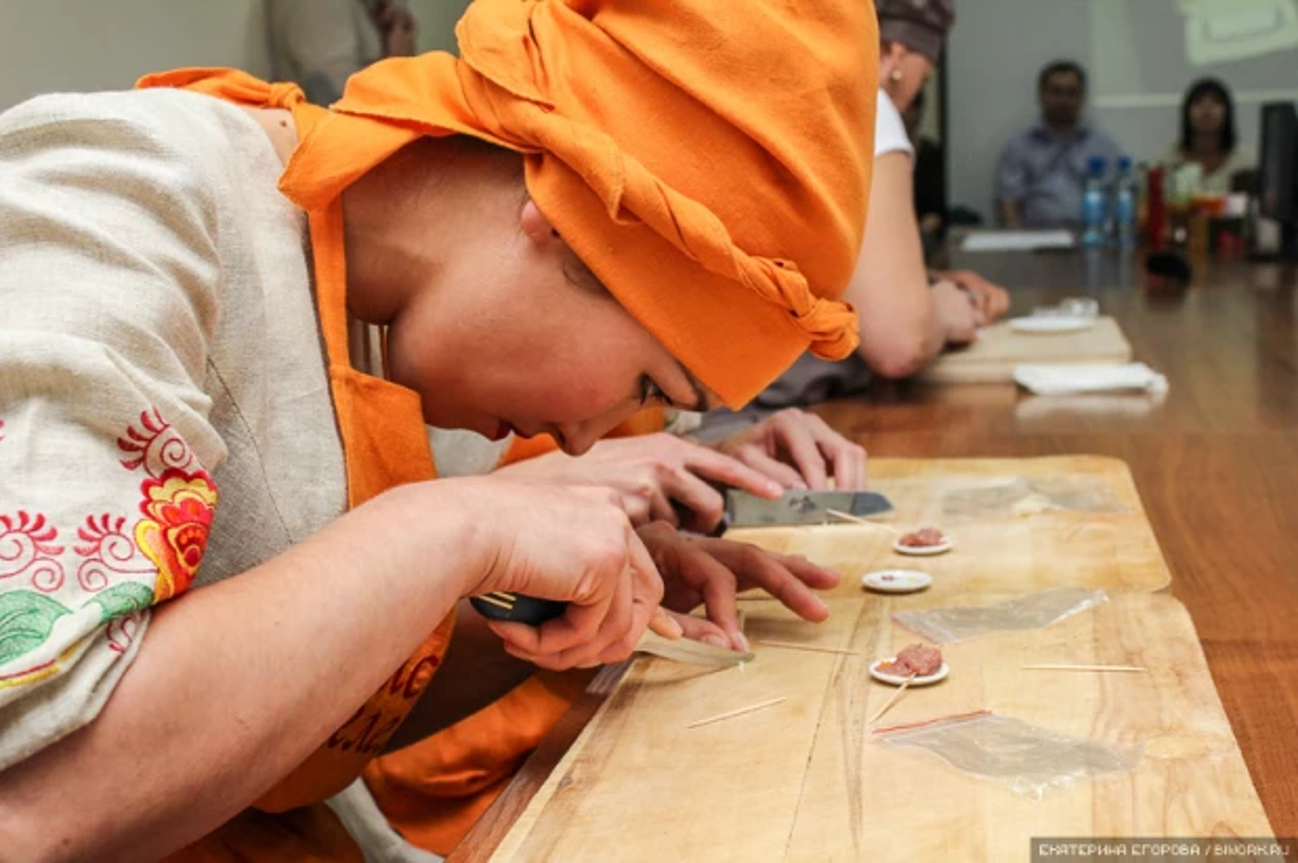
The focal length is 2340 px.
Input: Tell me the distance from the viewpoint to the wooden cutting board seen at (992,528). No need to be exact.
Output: 6 feet
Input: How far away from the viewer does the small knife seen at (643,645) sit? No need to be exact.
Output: 5 feet
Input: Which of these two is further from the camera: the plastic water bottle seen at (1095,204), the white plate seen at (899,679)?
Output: the plastic water bottle
